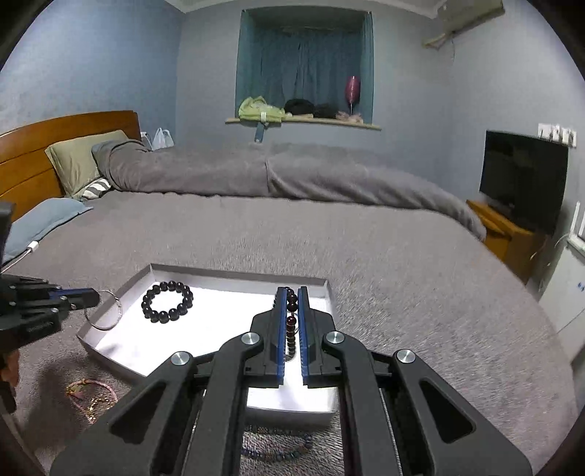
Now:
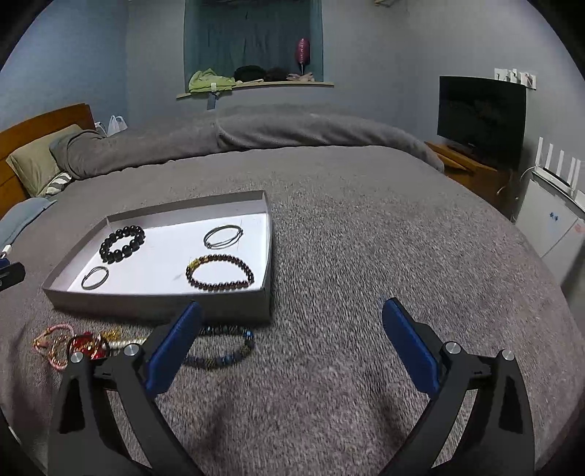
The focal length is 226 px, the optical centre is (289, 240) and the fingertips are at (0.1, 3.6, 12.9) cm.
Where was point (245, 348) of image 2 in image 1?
[303, 449]
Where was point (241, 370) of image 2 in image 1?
[298, 465]
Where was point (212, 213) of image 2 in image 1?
[267, 288]
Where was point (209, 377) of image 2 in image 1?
[267, 468]
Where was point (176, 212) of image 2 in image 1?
[227, 280]
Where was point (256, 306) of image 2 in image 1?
[321, 420]
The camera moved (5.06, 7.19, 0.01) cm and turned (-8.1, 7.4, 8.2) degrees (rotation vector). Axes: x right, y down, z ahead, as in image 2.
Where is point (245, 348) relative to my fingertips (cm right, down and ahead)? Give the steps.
Same point in image 1: (303, 449)
Lens distortion: too large to triangulate
Depth ≈ 15.2 cm
Right of the camera ≈ -3.3 cm
Down from the camera ≈ 8.1 cm
Offset = (right, down, depth) - fingertips = (-3.3, 8.1, 15.2) - (0.1, 3.6, 12.9) = (-3.4, 4.5, 2.3) cm
If I closed now, would that point be between the fingertips? no
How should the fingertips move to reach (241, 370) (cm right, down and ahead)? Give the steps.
Same point in image 1: (298, 465)
Lens distortion: too large to triangulate
Depth ≈ 14.1 cm
Right of the camera ≈ -3.5 cm
Down from the camera ≈ 9.4 cm
Offset = (right, down, depth) - fingertips = (-3.5, 9.4, 14.1) - (0.1, 3.6, 12.9) = (-3.6, 5.8, 1.2) cm
If I closed now, would that point be between the fingertips? no
